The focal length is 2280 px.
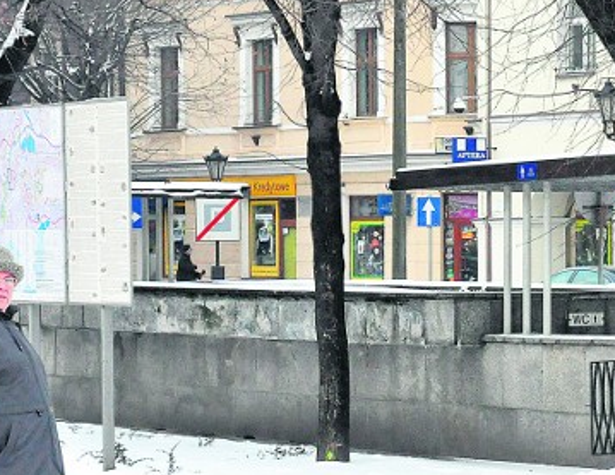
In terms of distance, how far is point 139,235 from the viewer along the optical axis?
161 ft

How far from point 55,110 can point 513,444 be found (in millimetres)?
4491

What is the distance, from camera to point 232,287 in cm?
2163

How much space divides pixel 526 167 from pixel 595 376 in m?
1.86

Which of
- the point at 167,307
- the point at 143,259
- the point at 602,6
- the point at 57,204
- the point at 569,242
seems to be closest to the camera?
the point at 602,6

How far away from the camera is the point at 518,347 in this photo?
1806 cm

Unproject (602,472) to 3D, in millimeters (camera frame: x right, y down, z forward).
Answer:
(1813, 1444, 13926)

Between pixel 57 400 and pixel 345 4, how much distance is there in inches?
279

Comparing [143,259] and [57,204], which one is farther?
[143,259]

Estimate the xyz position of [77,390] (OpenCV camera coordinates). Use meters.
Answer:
(-2.27, 1.51, 22.60)

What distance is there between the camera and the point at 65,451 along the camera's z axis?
1951 cm

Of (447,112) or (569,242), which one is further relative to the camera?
(447,112)

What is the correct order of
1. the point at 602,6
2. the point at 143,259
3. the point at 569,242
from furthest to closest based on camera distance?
the point at 143,259 → the point at 569,242 → the point at 602,6

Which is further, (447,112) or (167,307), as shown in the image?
(447,112)

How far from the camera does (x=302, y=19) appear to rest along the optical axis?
17.4 m

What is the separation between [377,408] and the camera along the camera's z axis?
19488 millimetres

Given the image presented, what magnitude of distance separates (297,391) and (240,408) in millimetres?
859

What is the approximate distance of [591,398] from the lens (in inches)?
672

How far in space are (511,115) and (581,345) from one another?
23.9 m

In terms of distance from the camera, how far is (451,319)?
18.5m

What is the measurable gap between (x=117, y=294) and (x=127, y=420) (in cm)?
482

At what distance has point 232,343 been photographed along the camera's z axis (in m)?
20.9

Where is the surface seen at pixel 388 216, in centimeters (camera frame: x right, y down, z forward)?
(184, -47, 5207)
